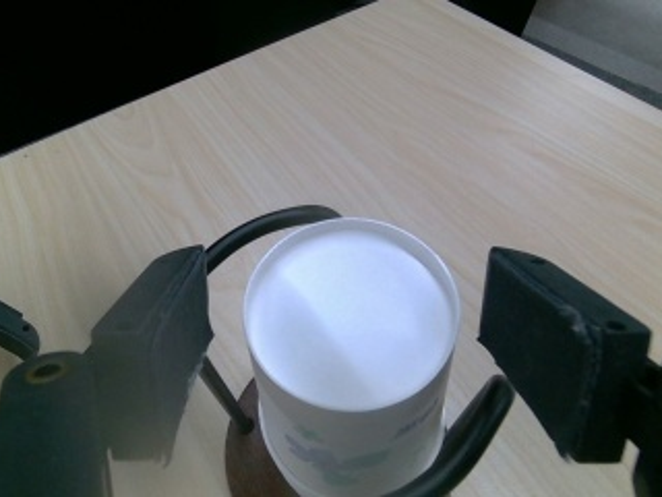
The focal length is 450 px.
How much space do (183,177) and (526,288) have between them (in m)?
0.304

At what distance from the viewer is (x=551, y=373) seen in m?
0.078

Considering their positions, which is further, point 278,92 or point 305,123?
point 278,92

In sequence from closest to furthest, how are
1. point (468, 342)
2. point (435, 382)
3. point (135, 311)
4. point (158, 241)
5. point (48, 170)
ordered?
point (135, 311) < point (435, 382) < point (468, 342) < point (158, 241) < point (48, 170)

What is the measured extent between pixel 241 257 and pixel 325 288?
177 mm

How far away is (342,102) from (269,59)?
0.101 m

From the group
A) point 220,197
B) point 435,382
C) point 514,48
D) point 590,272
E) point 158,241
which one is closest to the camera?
point 435,382

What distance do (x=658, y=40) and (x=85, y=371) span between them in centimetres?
179.1

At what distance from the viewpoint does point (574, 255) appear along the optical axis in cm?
28.4

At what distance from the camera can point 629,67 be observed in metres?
1.313

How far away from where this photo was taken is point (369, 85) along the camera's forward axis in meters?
0.397

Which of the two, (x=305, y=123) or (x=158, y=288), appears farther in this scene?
(x=305, y=123)

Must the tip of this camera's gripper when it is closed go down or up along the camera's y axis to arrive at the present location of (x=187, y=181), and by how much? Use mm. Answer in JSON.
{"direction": "up", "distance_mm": 60}

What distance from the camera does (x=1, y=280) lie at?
0.955 ft

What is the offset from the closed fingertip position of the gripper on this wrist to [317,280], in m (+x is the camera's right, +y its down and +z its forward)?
(-0.006, 0.001, 0.014)

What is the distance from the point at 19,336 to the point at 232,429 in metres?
0.109

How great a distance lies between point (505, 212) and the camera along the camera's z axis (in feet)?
1.003

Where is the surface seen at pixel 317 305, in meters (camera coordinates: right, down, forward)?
(-0.004, 0.015, 0.121)

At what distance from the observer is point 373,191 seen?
32.3 cm

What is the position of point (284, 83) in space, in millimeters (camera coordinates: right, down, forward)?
(-43, -150, 408)

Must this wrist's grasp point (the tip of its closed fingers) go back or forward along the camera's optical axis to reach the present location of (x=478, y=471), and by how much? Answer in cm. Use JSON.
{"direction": "forward", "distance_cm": 10.3}

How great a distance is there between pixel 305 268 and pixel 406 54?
0.355 metres

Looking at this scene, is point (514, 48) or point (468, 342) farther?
point (514, 48)

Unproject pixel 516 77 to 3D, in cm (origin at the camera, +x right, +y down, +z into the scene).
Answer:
(15.8, -14.6, 39.2)

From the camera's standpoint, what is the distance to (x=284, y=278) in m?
0.127

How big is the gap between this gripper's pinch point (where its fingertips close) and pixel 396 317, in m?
0.018

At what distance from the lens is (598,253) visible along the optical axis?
28.4cm
